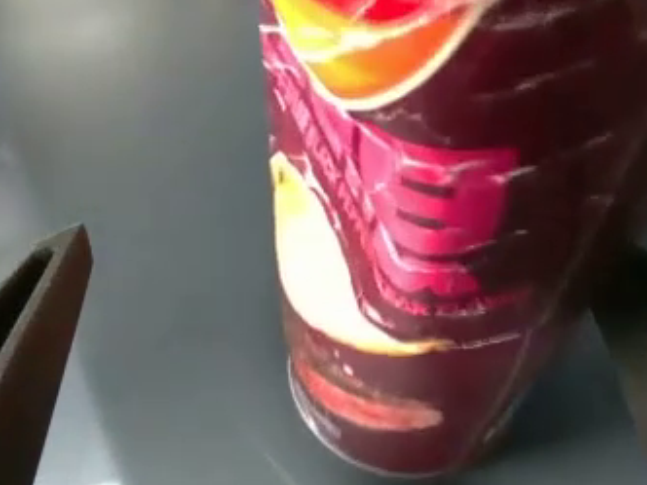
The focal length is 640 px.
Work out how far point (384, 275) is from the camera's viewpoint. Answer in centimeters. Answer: Depth: 9.0 cm.
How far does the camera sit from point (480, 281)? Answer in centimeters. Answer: Looks like 8.6 cm.
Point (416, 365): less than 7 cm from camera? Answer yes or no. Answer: no
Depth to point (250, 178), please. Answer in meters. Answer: 0.241 m or so.
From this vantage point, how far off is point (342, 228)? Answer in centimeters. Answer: I'd say 8.8 cm.
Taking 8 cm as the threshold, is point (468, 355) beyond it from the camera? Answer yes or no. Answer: yes
